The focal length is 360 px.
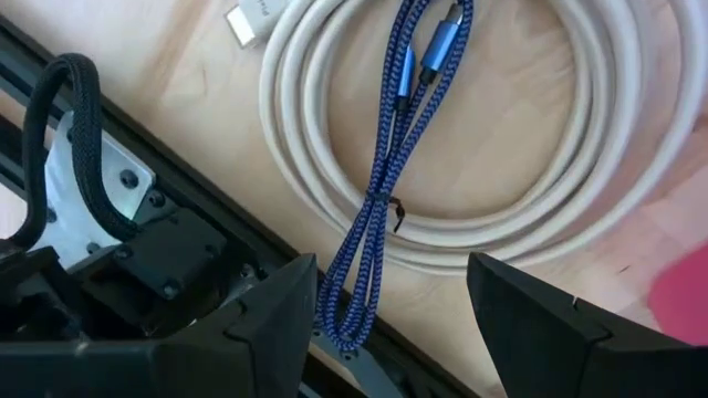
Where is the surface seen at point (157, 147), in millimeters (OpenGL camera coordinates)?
(-99, 28, -177)

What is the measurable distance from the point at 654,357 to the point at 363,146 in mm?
136

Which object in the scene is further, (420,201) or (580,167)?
(420,201)

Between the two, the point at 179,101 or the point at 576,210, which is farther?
the point at 179,101

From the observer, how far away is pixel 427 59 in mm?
139

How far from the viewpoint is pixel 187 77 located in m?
0.179

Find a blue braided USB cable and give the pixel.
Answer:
[382,194]

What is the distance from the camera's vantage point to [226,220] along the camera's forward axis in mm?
160

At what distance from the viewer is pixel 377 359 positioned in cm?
19.0

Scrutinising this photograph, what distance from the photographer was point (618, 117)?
0.126m

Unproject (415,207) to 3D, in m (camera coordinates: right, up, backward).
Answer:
(0.028, -0.002, -0.174)

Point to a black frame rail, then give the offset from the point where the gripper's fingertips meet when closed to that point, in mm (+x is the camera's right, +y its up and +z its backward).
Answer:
(221,210), offset (-71, 16, -51)

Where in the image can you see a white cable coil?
[487, 210]

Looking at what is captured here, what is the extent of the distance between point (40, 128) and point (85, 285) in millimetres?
89

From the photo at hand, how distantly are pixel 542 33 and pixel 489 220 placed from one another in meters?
0.077

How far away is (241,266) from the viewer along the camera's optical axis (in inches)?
6.84

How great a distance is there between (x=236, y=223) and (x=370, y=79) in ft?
0.290

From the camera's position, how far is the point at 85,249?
0.111 metres

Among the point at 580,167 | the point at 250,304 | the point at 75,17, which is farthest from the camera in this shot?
the point at 75,17

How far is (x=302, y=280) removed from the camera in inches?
3.44
